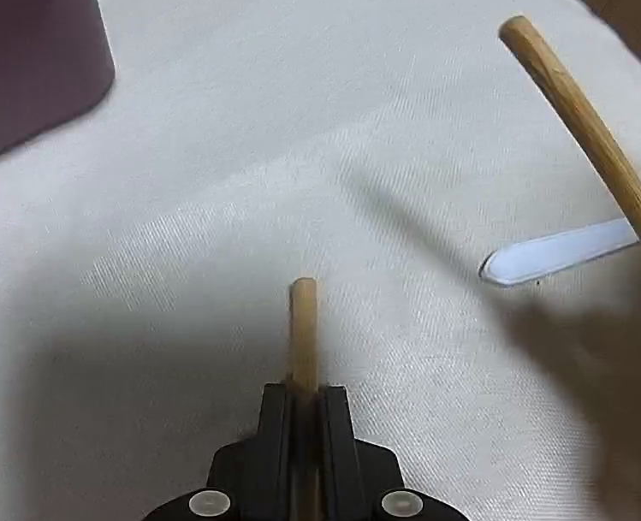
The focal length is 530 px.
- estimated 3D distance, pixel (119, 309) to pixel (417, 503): 0.094 m
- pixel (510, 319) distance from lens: 0.144 m
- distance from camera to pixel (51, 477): 0.115 m
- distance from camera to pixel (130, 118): 0.158 m
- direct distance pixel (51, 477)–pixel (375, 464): 0.084 m
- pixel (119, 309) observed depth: 0.135 m
